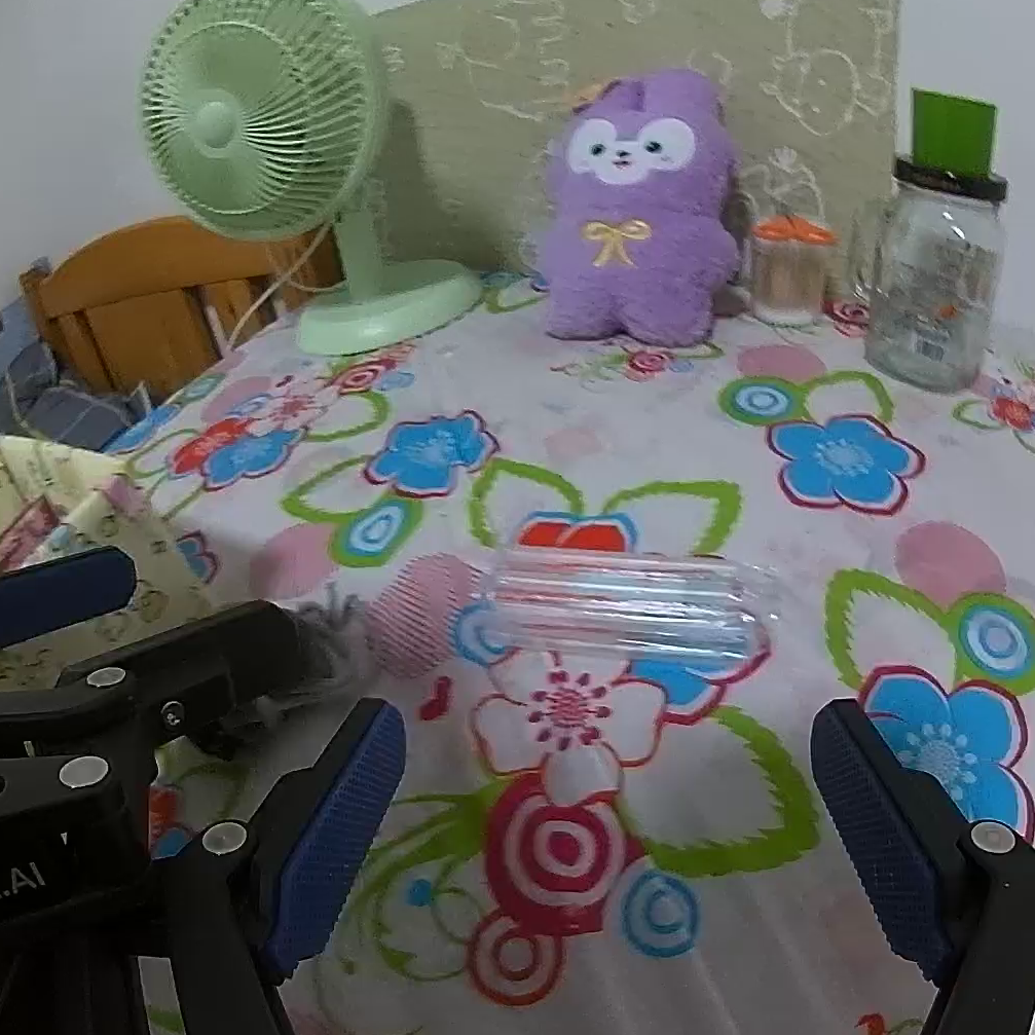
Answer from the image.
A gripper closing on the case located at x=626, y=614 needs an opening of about 4 cm.
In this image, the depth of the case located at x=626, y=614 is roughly 22 cm.
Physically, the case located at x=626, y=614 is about 11 cm in length.
